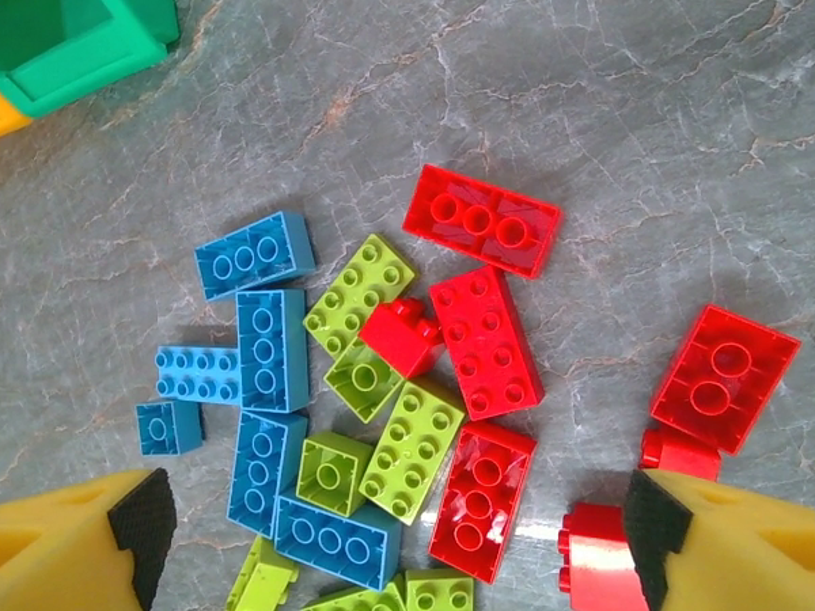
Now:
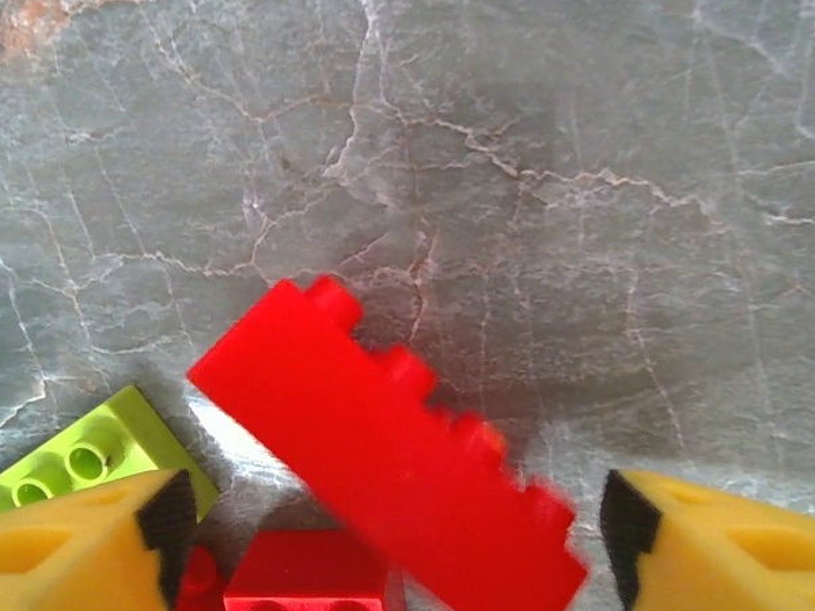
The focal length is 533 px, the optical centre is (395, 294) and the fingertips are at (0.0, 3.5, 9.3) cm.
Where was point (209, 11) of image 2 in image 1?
[393, 85]
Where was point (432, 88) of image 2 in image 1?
[471, 81]
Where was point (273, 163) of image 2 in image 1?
[422, 127]
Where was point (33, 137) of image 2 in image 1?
[338, 149]
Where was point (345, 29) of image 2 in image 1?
[438, 73]
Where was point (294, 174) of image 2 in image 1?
[429, 128]
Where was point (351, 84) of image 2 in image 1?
[444, 90]
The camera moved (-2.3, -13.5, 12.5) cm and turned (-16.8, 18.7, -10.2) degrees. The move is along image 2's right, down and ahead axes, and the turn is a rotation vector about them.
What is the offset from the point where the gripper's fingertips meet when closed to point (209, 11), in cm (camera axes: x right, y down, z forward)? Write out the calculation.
In image 1: (393, 85)
Lens distortion: small
With the camera's turn undone = (393, 85) rotated by (16.8, -18.7, 10.2) degrees = (258, -157)
Shift in y = -157 − 11 = -168 px
Pixels from centre = -157 − 294 = -451 px
Depth = (focal length × move down − pixels from centre × move ahead) ÷ shift = (533 × (-13.5) − (-451) × 12.5) ÷ (-168) = (-7195.5 − (-5637.5)) ÷ (-168) = -1558 ÷ (-168) = 9.3 cm
Right of the camera = (x − centre x) × depth ÷ focal length = (209 − 395) × 9.3 ÷ 533 = -3.2 cm
Down from the camera = (y − centre y) × depth ÷ focal length = (11 − 294) × 9.3 ÷ 533 = -4.9 cm
From the fingertips = (right, down, depth) − fingertips = (-3.2, -4.9, 9.3) − (0.0, 3.5, 9.3) = (-3.2, -8.4, 0.0) cm
Would the fingertips close on that exact spot? no
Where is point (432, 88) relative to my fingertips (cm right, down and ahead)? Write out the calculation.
In image 1: (471, 81)
Lens distortion: small
With the camera's turn undone = (471, 81) rotated by (16.8, -18.7, 10.2) degrees = (352, -125)
Shift in y = -125 − 88 = -213 px
Pixels from centre = -125 − 294 = -419 px
Depth = (focal length × move down − pixels from centre × move ahead) ÷ shift = (533 × (-13.5) − (-419) × 12.5) ÷ (-213) = (-7195.5 − (-5237.5)) ÷ (-213) = -1958 ÷ (-213) = 9.2 cm
Right of the camera = (x − centre x) × depth ÷ focal length = (432 − 395) × 9.2 ÷ 533 = 0.6 cm
Down from the camera = (y − centre y) × depth ÷ focal length = (88 − 294) × 9.2 ÷ 533 = -3.6 cm
From the fingertips = (right, down, depth) − fingertips = (0.6, -3.6, 9.2) − (0.0, 3.5, 9.3) = (0.6, -7.1, -0.1) cm
Would the fingertips close on that exact spot? no
